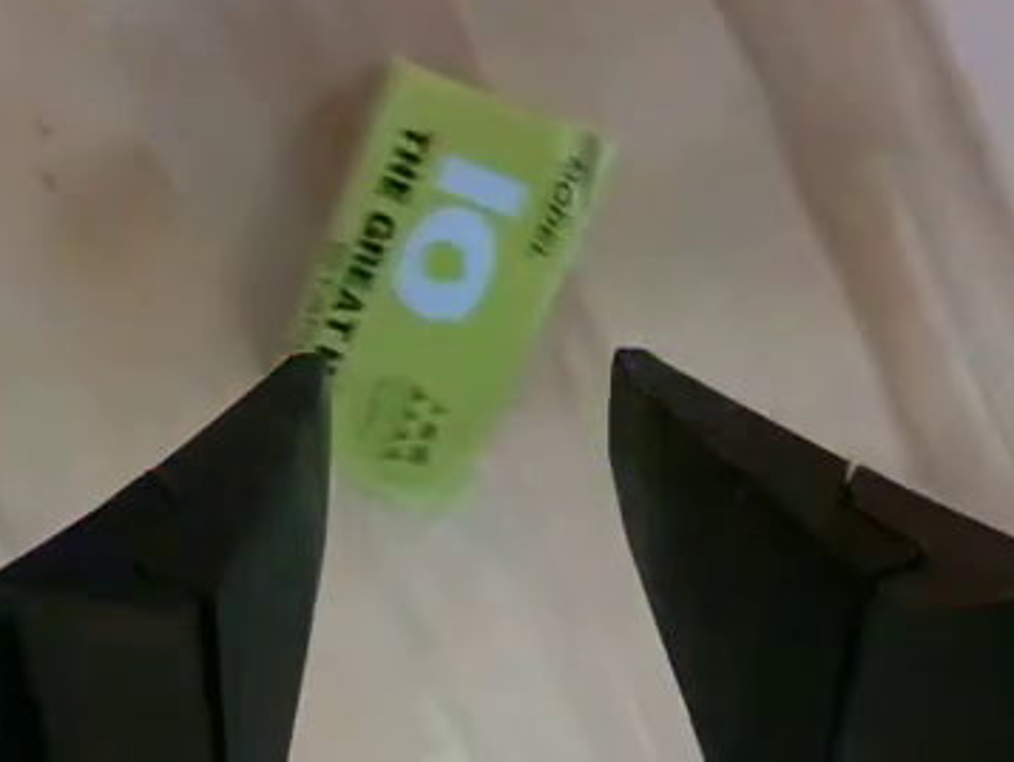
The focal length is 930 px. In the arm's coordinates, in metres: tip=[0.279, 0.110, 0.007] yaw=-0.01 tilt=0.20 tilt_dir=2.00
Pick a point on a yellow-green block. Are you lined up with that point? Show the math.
Yellow-green block: at (450, 319)
Going straight down, the gripper lands at: (490, 374)
Gap right in the image: about -0.005 m
Gap up in the image: about 0.008 m
Image right, in the arm's axes = (cos(yaw), sin(yaw)) = (cos(-0.01), sin(-0.01)) = (1.000, -0.010)
Image up, in the arm's axes = (-sin(yaw), cos(yaw)) = (0.010, 1.000)
Move = gap right * image right + gap up * image up = -0.005 * (1.000, -0.010) + 0.008 * (0.010, 1.000) = (-0.005, 0.008) m
Target = tip + move = (0.279, 0.110) + (-0.005, 0.008) = (0.274, 0.118) m
Length of the move = sqrt((-0.005)^2 + 0.008^2) = 0.009 m
Lined up (within 0.02 m)? 0.009 < 0.02, so yes
